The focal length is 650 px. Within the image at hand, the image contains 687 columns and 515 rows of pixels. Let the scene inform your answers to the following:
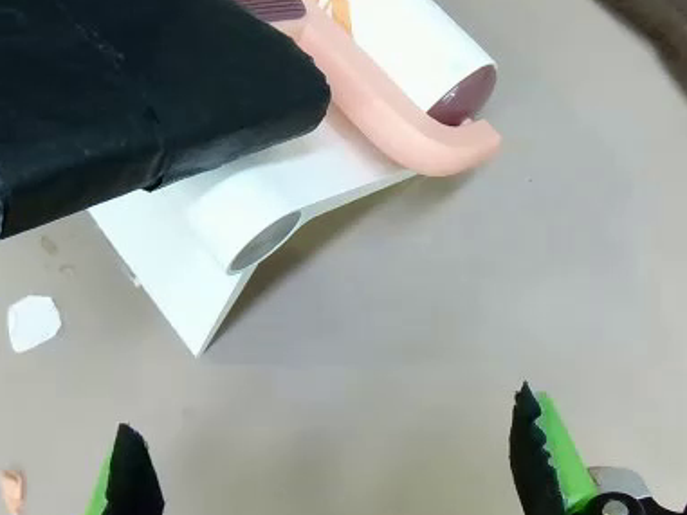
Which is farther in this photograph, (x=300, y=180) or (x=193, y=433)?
(x=193, y=433)

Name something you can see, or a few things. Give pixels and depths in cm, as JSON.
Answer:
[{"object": "white stand", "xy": [235, 227], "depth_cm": 15.3}]

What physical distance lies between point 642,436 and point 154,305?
0.198 metres

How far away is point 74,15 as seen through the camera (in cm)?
12.0

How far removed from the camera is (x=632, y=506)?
0.092 metres

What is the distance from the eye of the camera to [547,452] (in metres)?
0.111

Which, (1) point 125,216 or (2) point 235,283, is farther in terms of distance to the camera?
(1) point 125,216

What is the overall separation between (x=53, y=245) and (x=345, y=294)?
12.4cm

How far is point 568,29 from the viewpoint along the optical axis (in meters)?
0.247

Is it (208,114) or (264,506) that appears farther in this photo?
(264,506)

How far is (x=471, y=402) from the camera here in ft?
0.768

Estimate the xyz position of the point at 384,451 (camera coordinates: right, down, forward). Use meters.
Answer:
(0.016, 0.072, 0.235)

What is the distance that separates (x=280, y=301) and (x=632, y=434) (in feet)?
0.476

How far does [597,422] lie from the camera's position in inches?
9.03

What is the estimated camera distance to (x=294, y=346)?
241 millimetres

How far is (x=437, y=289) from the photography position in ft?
0.787

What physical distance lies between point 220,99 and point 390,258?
4.98 inches

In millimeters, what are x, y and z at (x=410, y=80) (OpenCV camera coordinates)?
(20, -52, 184)
